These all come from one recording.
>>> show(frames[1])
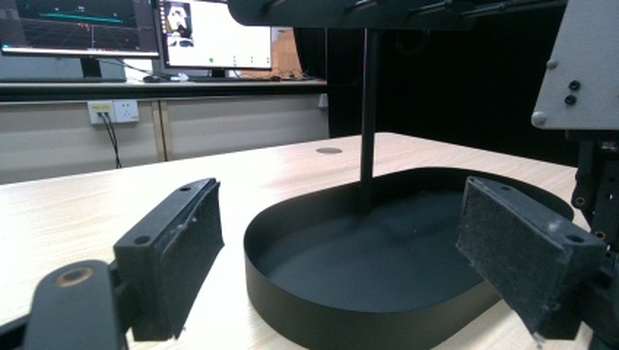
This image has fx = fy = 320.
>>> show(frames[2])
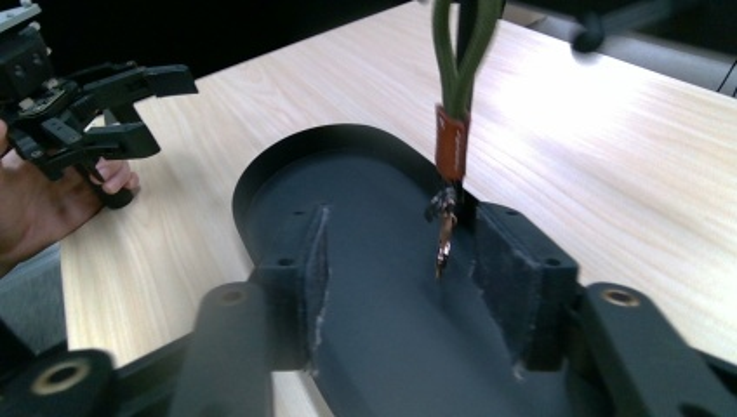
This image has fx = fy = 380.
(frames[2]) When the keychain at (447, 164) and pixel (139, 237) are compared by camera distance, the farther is pixel (139, 237).
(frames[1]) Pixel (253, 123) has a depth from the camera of 1.594m.
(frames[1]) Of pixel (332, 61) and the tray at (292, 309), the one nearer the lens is the tray at (292, 309).
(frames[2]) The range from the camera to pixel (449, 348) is 0.229m.
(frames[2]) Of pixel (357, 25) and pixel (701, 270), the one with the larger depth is pixel (357, 25).
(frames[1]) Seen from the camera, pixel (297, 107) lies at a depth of 1.692m.
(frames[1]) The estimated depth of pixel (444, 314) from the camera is 0.161m.
